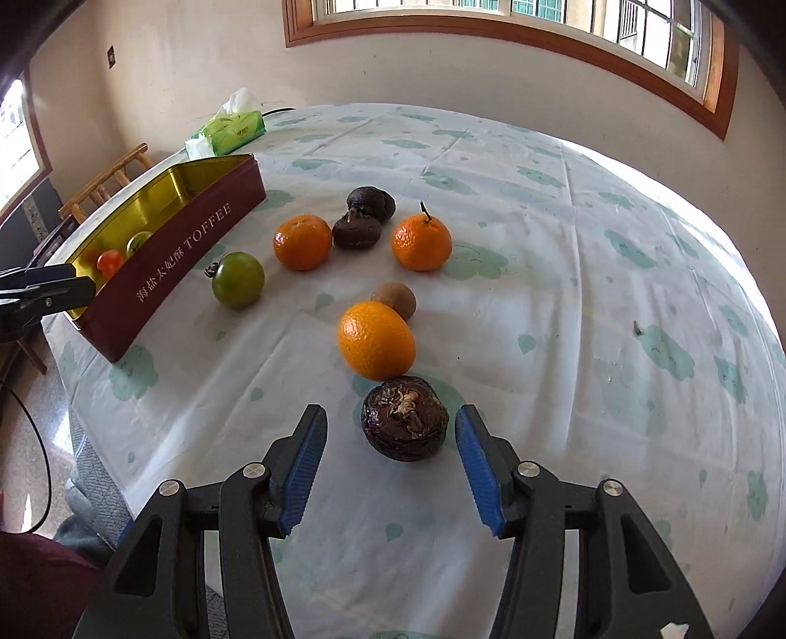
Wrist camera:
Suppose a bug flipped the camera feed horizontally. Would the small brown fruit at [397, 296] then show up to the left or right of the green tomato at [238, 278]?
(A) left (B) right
A
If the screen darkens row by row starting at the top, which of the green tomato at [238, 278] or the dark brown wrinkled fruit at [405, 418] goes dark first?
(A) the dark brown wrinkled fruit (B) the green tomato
B
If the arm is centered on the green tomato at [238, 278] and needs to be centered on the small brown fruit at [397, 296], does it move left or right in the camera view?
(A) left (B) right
B
